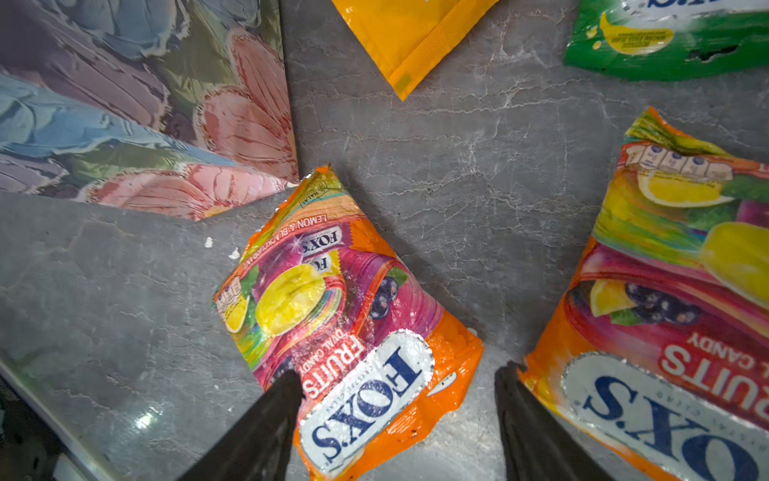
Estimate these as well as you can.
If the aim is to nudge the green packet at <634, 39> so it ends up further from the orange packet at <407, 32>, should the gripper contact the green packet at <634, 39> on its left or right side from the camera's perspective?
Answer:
Left.
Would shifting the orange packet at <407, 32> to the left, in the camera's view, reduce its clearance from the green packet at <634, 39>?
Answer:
No.
